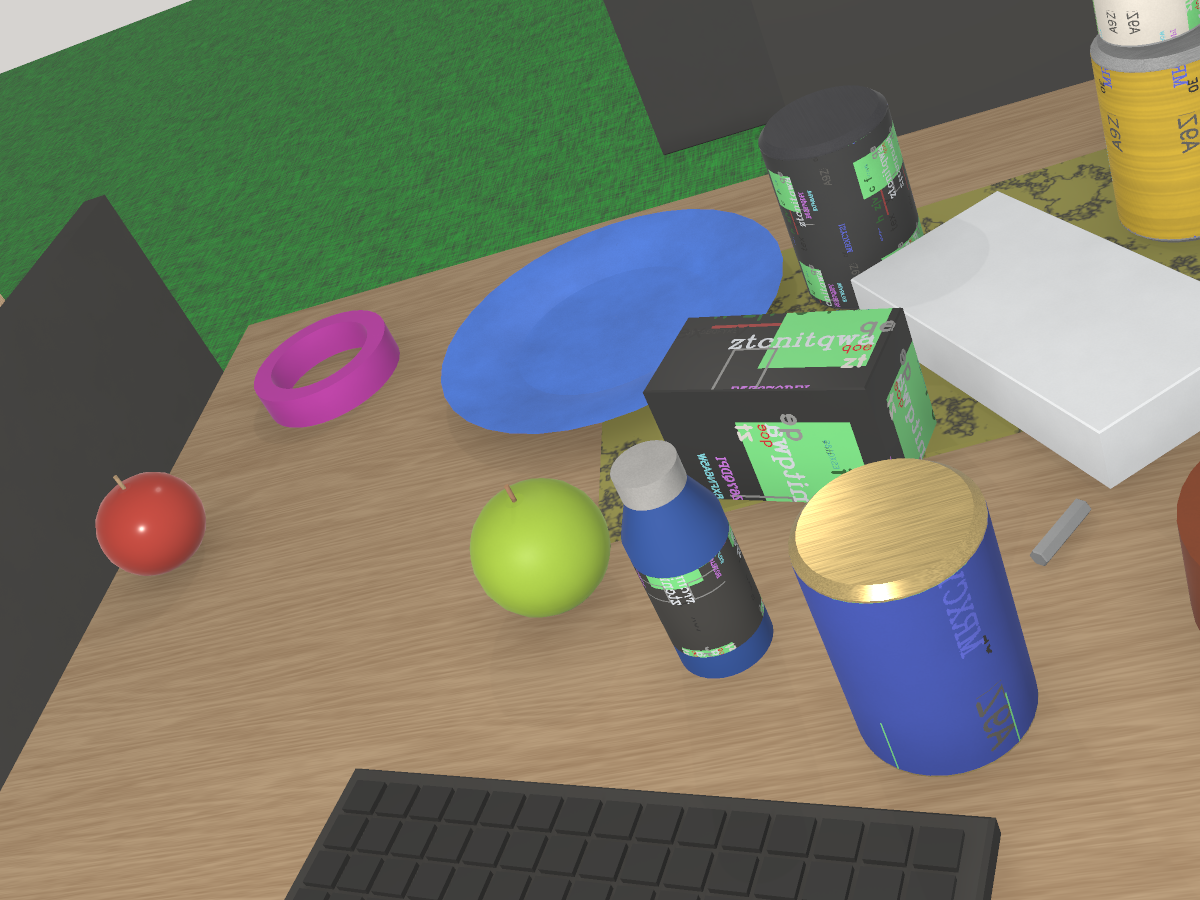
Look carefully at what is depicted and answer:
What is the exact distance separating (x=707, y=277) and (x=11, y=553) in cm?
48.5

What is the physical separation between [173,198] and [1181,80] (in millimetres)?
3352

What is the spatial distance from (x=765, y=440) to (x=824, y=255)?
16.0 cm

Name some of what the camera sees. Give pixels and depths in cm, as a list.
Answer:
- box (790, 399): 63.9 cm
- can (839, 187): 74.3 cm

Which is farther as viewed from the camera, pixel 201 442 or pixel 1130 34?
pixel 201 442

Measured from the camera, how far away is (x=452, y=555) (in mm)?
767

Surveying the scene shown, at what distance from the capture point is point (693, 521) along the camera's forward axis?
57.3cm

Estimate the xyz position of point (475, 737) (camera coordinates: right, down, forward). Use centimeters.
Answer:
(-6.0, 13.8, 65.0)

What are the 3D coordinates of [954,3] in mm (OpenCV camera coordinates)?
(526, -663, 2013)

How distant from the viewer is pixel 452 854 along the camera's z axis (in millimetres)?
577

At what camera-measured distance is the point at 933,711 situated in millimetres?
507

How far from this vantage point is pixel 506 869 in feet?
1.850

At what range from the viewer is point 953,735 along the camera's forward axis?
1.689 ft

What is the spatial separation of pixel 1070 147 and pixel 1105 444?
32.1 centimetres

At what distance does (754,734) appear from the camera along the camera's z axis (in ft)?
1.928

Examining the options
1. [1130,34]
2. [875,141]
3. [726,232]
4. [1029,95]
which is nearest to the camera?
[1130,34]

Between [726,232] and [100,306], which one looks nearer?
[726,232]

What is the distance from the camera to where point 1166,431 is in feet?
2.008
